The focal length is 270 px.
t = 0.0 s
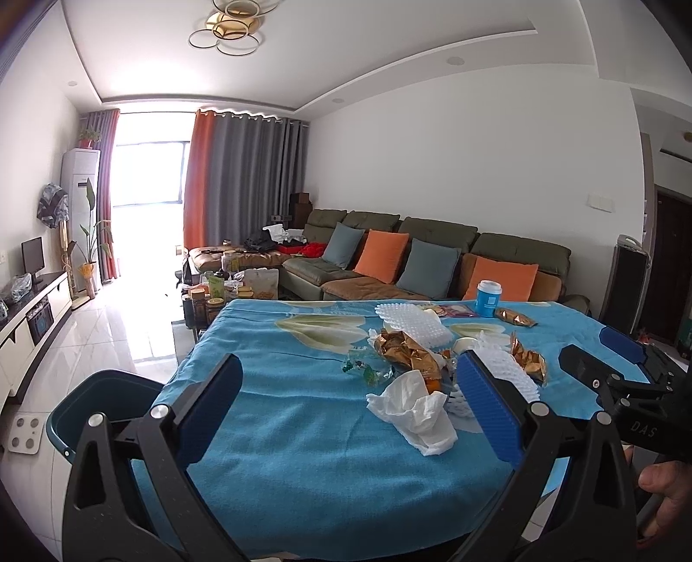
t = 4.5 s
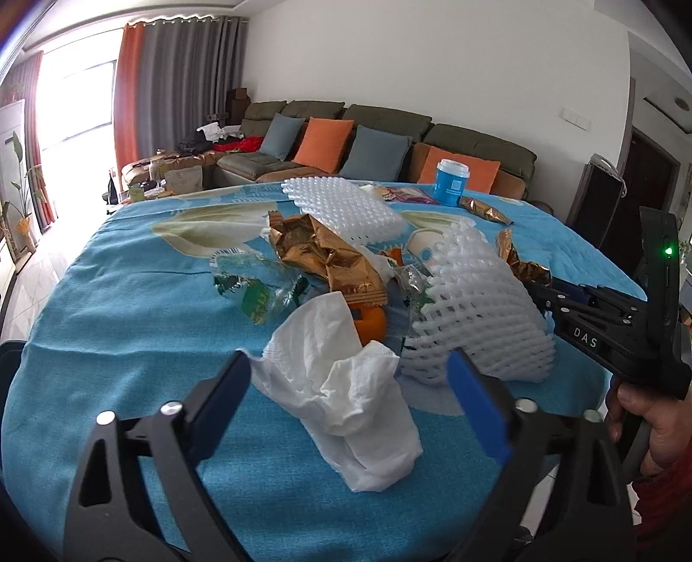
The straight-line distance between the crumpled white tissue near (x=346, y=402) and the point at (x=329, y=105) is 7.8ft.
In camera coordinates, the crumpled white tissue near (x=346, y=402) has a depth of 0.3ft.
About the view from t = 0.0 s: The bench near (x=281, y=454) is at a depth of 0.6ft.
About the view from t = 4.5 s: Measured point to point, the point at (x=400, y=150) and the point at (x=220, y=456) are 5.5ft apart.
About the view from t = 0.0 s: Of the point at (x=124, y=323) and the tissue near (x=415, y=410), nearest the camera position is the tissue near (x=415, y=410).
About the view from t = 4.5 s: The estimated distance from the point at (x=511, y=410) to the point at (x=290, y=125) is 7.8ft.
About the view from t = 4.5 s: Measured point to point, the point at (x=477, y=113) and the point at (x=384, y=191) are 5.3ft apart.
